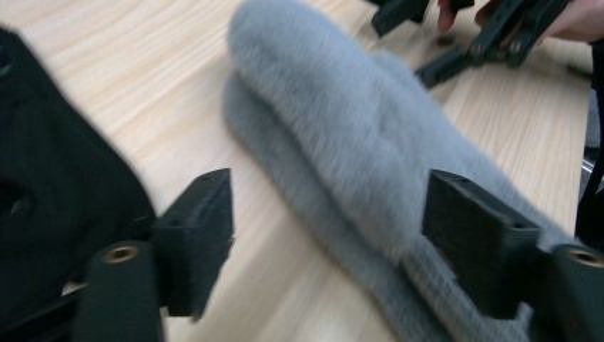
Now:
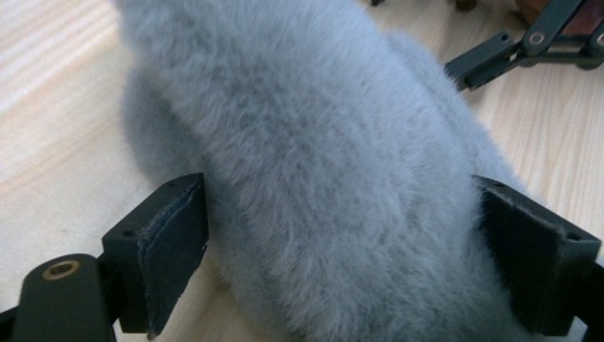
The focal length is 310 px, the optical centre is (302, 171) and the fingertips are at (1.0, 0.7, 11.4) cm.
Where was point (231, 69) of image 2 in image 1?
[288, 70]
